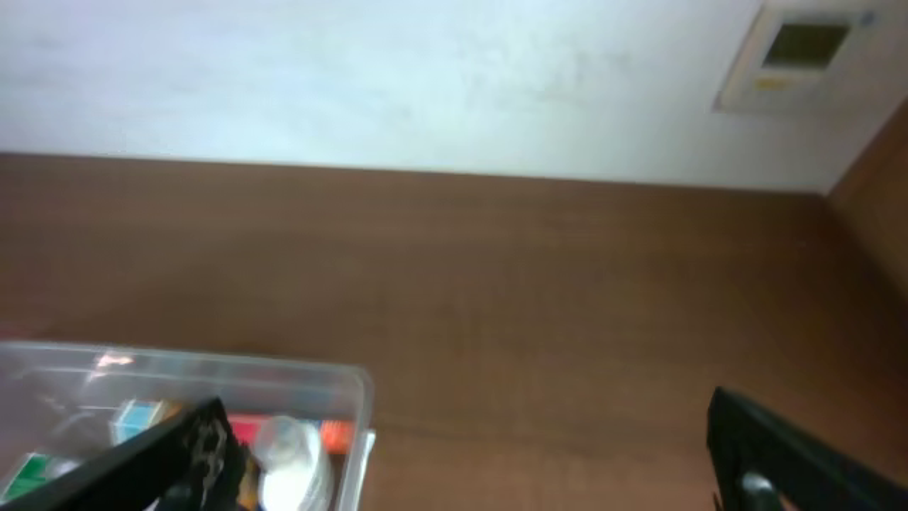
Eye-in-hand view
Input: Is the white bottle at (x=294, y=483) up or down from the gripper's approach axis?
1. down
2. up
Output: 1.
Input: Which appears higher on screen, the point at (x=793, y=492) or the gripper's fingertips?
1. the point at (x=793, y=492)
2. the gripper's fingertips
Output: 2.
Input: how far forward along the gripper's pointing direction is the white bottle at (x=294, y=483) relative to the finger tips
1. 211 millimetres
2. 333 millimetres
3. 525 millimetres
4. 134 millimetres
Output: 4.
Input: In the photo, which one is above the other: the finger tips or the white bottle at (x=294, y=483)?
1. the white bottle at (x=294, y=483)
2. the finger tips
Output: 2.
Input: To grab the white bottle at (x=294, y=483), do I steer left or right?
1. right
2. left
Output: 2.
